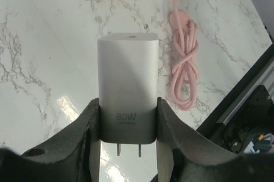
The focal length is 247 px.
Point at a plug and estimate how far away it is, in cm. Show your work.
Pixel: (128, 74)
Edges: (99, 88), (156, 88)
Apparent size = 156 - 99 = 57 px
True size: about 3.0 cm
Depth = focal length * true size / apparent size = 247 * 3.0 / 57 = 13.0 cm
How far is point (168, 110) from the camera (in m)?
0.123
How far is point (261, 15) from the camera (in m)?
0.730
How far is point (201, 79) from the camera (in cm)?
52.2
